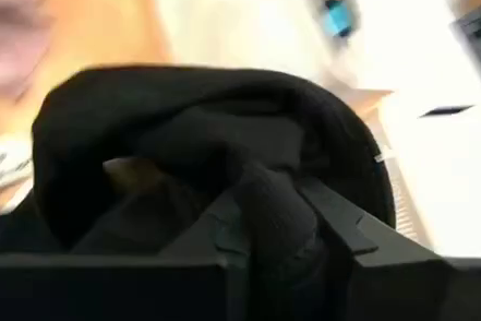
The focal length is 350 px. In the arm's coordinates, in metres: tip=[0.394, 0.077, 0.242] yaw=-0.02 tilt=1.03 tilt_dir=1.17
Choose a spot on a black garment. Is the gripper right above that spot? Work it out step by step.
Black garment: at (264, 188)
Where the gripper would land: (97, 288)
Gap right in the image ≈ -0.023 m, after correcting for the viewing angle (in raw pixels, the point is right of the landing spot)
Gap up in the image ≈ -0.013 m, after correcting for the viewing angle (in raw pixels, the point is above the landing spot)
Image right, in the arm's axes = (cos(yaw), sin(yaw)) = (cos(-0.02), sin(-0.02)) = (1.000, -0.020)
Image up, in the arm's axes = (-sin(yaw), cos(yaw)) = (0.020, 1.000)
Move = gap right · image right + gap up · image up = -0.023 · (1.000, -0.020) + (-0.013) · (0.020, 1.000) = (-0.023, -0.013) m
New position = tip + move = (0.394, 0.077) + (-0.023, -0.013) = (0.371, 0.064) m
Length of the move = √((-0.023)² + (-0.013)²) = 0.026 m
Lined up (within 0.02 m)? 0.026 ≥ 0.02, so no
